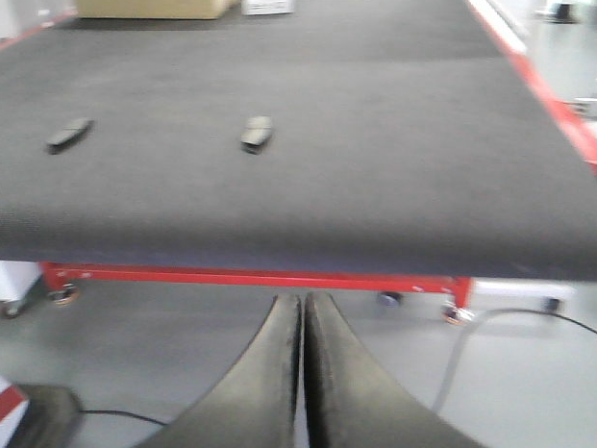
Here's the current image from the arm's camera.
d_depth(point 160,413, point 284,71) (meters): 0.27
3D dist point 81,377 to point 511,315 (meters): 1.31
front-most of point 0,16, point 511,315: point 0,16
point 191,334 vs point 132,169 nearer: point 132,169
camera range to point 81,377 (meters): 1.38
